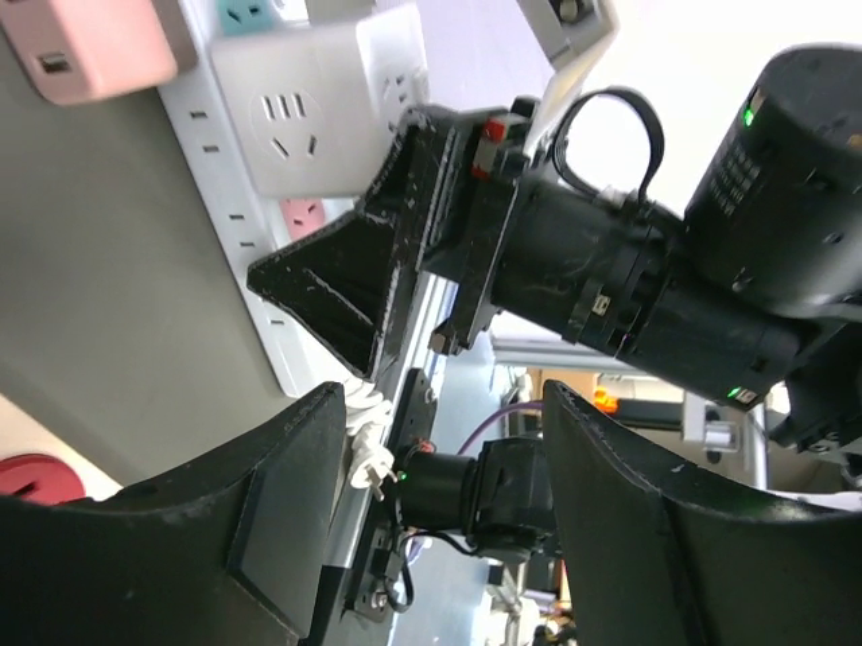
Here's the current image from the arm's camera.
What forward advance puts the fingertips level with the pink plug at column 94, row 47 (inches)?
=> Around 2.8 inches
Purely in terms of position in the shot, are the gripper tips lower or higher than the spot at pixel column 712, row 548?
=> Higher
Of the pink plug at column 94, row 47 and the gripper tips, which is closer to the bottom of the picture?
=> The gripper tips
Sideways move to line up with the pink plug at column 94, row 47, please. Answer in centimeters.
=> Left 9.8 centimeters
